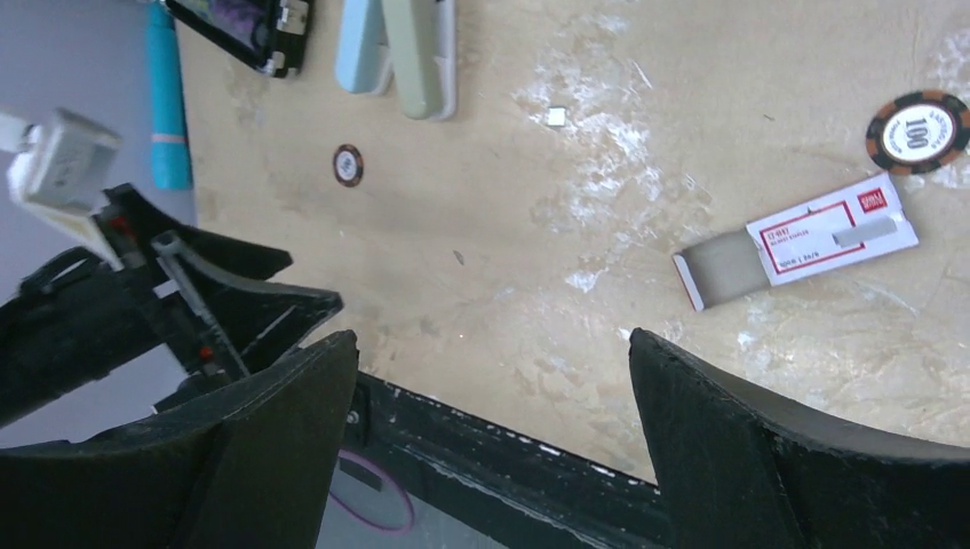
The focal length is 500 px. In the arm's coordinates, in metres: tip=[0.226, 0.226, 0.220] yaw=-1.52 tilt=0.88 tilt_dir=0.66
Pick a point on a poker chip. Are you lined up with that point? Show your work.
Poker chip: at (917, 134)
Where the gripper would land if lowered straight down: (678, 288)
Gap right in the picture ~ 0.112 m
Gap up in the picture ~ 0.085 m
Picture right, in the arm's axes = (cos(yaw), sin(yaw)) = (cos(-1.52), sin(-1.52)) = (0.051, -0.999)
Picture up, in the arm's axes = (-sin(yaw), cos(yaw)) = (0.999, 0.051)
Move = gap right * picture right + gap up * picture up = 0.112 * (0.051, -0.999) + 0.085 * (0.999, 0.051) = (0.091, -0.108) m
Target = tip + move = (0.226, 0.226) + (0.091, -0.108) = (0.317, 0.118) m
Length of the move = sqrt(0.091**2 + (-0.108)**2) = 0.141 m
Lined up (within 0.02 m)? 0.141 >= 0.02, so no
